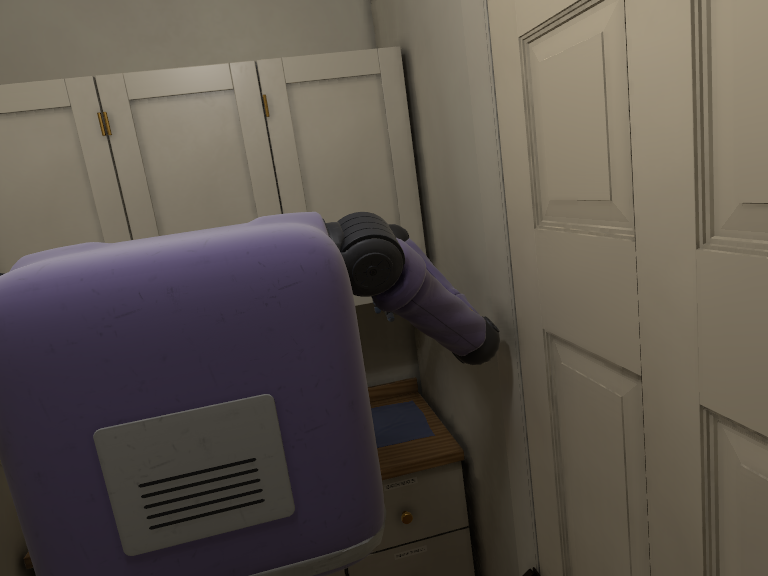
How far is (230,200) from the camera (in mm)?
1282

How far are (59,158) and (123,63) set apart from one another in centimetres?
42.5

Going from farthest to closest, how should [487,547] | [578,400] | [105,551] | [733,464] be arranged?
[487,547] → [578,400] → [105,551] → [733,464]

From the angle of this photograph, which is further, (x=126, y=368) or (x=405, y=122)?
(x=405, y=122)

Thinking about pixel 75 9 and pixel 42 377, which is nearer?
pixel 42 377

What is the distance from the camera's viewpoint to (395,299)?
797 millimetres

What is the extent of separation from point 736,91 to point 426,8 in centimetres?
82.2

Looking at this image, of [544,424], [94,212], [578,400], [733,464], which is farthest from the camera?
[94,212]

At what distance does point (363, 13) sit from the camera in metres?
1.574

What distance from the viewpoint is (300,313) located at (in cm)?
59.6

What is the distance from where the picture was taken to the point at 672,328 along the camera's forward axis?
0.576 m

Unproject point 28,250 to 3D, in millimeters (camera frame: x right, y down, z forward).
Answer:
(-801, -85, 1208)

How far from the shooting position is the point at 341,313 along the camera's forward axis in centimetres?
61.8

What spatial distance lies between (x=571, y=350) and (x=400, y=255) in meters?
0.299

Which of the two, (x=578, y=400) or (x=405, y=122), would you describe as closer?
(x=578, y=400)

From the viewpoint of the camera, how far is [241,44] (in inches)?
59.77

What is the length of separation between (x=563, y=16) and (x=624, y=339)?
41.2 centimetres

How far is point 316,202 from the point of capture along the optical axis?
1326mm

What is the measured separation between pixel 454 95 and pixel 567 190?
0.428m

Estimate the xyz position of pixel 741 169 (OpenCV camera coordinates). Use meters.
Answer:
(0.308, -0.102, 0.462)

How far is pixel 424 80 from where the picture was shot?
1224 mm

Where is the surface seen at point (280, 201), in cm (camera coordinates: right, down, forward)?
(-25.5, -21.3, 132.2)

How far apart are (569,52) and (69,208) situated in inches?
43.02
